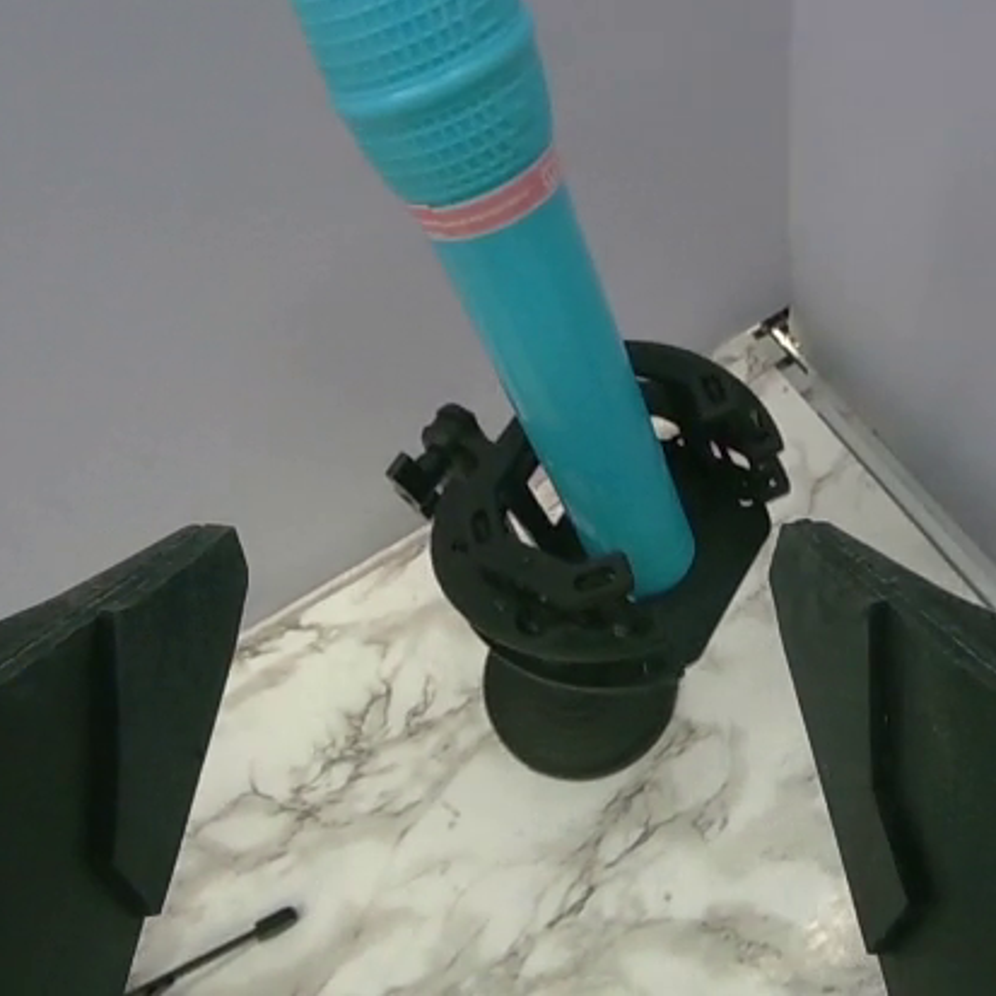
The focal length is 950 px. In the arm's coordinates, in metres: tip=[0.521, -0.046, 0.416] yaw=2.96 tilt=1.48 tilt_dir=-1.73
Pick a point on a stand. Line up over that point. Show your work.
Stand: at (589, 659)
Spot straight below the gripper: (709, 905)
Gap right in the picture ≈ -0.007 m
Gap up in the picture ≈ 0.023 m
Picture right, in the arm's axes = (cos(yaw), sin(yaw)) = (cos(2.96), sin(2.96)) = (-0.984, 0.181)
Picture up, in the arm's axes = (-sin(yaw), cos(yaw)) = (-0.181, -0.984)
Move = gap right × picture right + gap up × picture up = -0.007 × (-0.984, 0.181) + 0.023 × (-0.181, -0.984) = (0.003, -0.024) m
Goal = tip + move = (0.521, -0.046) + (0.003, -0.024) = (0.524, -0.070) m
Distance to move = √(0.003² + (-0.024)²) = 0.024 m
Lined up before moving (within 0.02 m)? 0.024 ≥ 0.02, so no
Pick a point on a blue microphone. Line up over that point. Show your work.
Blue microphone: at (418, 25)
Spot straight below the gripper: (709, 905)
Gap right in the picture ≈ -0.008 m
Gap up in the picture ≈ 0.087 m
Picture right, in the arm's axes = (cos(yaw), sin(yaw)) = (cos(2.96), sin(2.96)) = (-0.984, 0.181)
Picture up, in the arm's axes = (-sin(yaw), cos(yaw)) = (-0.181, -0.984)
Move = gap right × picture right + gap up × picture up = -0.008 × (-0.984, 0.181) + 0.087 × (-0.181, -0.984) = (-0.008, -0.087) m
Goal = tip + move = (0.521, -0.046) + (-0.008, -0.087) = (0.513, -0.133) m
Distance to move = √((-0.008)² + (-0.087)²) = 0.087 m
Lined up before moving (within 0.02 m)? 0.087 ≥ 0.02, so no
